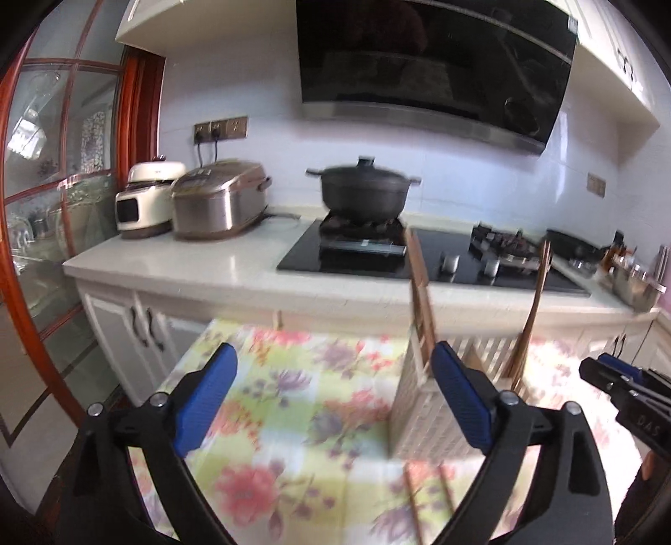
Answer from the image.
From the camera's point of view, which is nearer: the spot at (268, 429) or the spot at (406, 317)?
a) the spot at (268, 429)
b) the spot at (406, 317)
a
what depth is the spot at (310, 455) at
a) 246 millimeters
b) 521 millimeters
a
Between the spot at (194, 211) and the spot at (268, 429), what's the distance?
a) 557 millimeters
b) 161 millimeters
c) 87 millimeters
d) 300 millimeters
a
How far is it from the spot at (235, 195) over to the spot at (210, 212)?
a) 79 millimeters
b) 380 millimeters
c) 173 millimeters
a
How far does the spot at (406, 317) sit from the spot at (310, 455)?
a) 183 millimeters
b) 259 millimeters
b
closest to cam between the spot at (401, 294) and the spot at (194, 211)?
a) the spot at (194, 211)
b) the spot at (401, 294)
b
